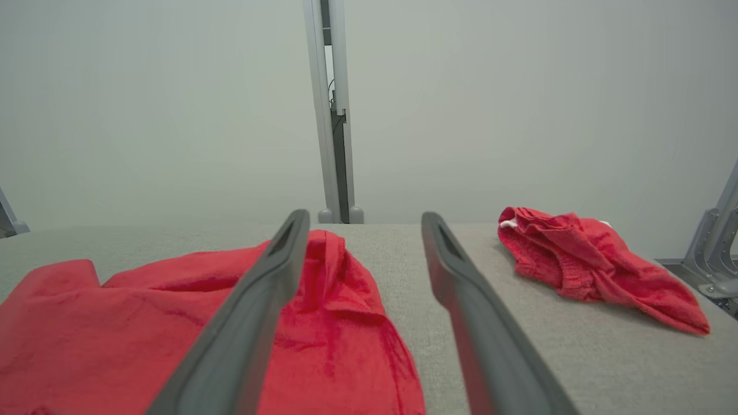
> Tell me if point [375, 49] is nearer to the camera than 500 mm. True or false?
false
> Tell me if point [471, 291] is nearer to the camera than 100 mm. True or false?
true
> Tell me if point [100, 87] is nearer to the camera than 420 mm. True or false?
false
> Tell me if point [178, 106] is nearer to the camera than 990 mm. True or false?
true
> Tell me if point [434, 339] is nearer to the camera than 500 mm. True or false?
true
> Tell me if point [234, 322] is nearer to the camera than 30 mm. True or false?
false
